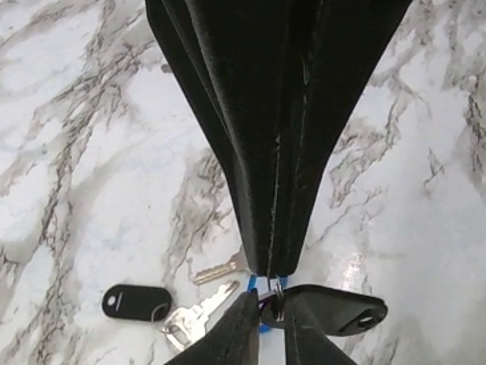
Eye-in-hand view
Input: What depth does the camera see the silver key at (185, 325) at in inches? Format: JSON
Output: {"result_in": 12.2}
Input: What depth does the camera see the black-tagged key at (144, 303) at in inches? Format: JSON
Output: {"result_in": 12.5}
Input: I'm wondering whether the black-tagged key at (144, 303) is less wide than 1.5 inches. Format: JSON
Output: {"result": true}
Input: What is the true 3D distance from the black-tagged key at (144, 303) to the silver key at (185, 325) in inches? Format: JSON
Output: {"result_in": 1.2}
